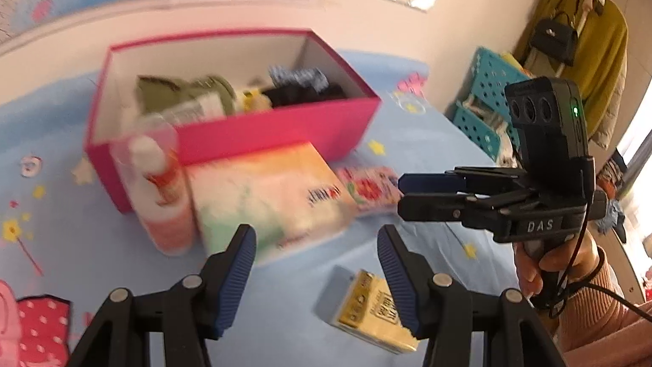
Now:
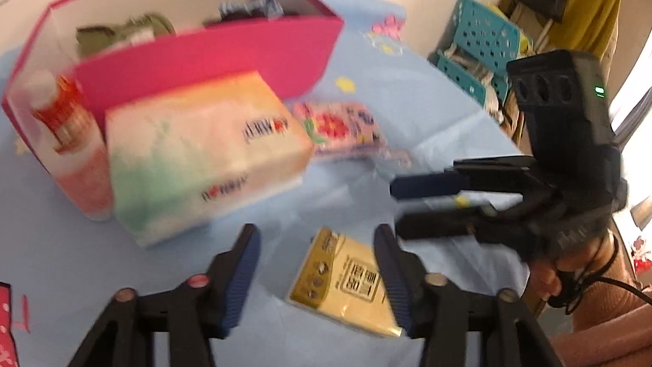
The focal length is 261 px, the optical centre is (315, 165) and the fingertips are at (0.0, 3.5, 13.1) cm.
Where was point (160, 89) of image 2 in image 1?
[233, 153]
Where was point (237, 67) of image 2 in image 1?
[294, 138]
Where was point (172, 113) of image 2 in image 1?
[250, 178]
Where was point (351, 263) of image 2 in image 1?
[381, 296]
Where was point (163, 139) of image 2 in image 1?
[246, 200]
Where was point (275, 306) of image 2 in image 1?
[322, 328]
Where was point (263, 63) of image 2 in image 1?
[315, 135]
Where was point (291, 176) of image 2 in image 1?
[339, 230]
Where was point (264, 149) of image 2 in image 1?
[323, 211]
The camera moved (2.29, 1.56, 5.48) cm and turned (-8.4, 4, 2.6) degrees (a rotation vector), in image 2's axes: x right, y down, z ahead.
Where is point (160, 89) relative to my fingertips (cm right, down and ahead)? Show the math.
In image 1: (233, 153)
Lens distortion: too large to triangulate
Depth by eye: about 15.5 cm
Right of the camera: about -10.9 cm
Down from the camera: about -5.4 cm
Offset = (right, down, depth) - fingertips = (-10.9, -5.4, 15.5) - (0.0, 3.5, 13.1) = (-10.9, -8.9, 2.4) cm
Is that point where the fingertips would close? no
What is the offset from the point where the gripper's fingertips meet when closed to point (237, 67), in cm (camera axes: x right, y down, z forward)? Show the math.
In image 1: (294, 138)
Lens distortion: too large to triangulate
Depth by eye: about 18.6 cm
Right of the camera: about -6.1 cm
Down from the camera: about -7.6 cm
Offset = (right, down, depth) - fingertips = (-6.1, -7.6, 18.6) - (0.0, 3.5, 13.1) = (-6.1, -11.1, 5.5) cm
Is that point where the fingertips would close? no
